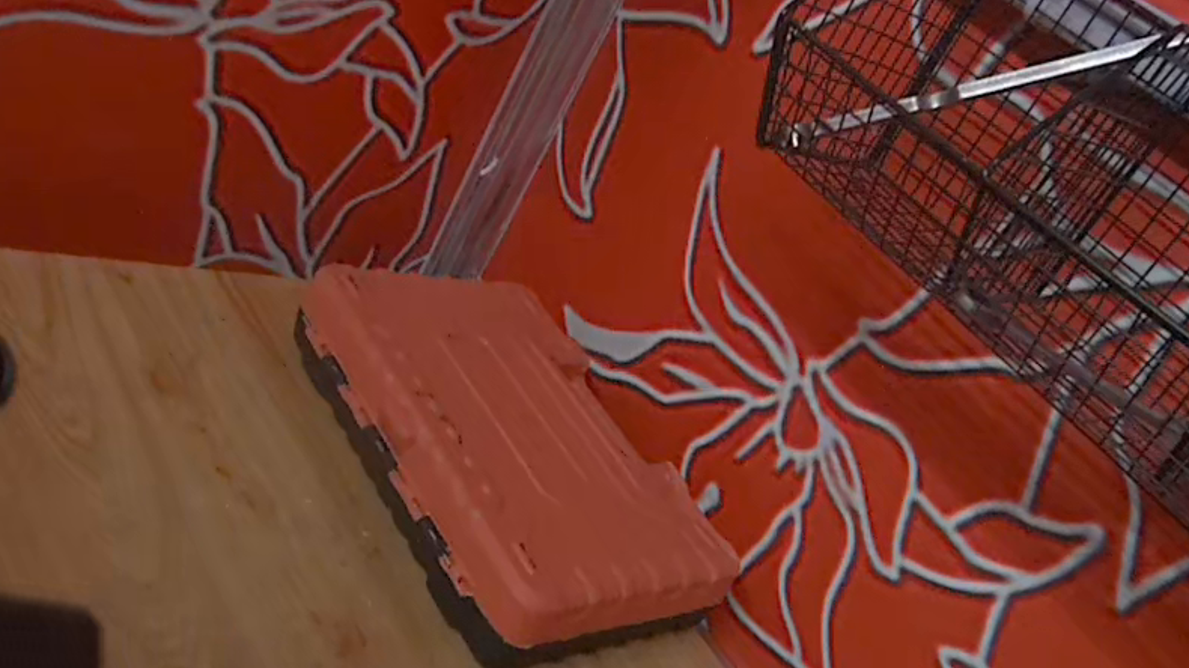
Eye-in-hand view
what length is the orange case
Use cm.
=> 26.8
